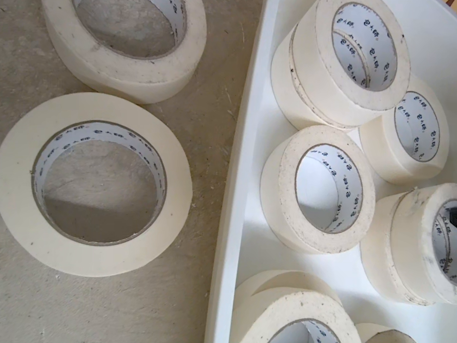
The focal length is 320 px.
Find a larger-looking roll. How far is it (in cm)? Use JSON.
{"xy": [322, 45], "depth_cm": 26.9}
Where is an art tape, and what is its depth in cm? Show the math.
Position in the image: (322, 144)
Opposite edges: (298, 132), (336, 252)
Size in pixels = √((336 - 298)² + (252 - 132)²) = 126 px
Physical size ≈ 10.9 cm
Distance from the camera = focal length · physical size / size in pixels = 320 · 10.9 / 126 = 27.7 cm
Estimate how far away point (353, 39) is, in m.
0.339
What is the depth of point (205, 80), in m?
0.296
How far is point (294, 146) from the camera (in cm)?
28.7
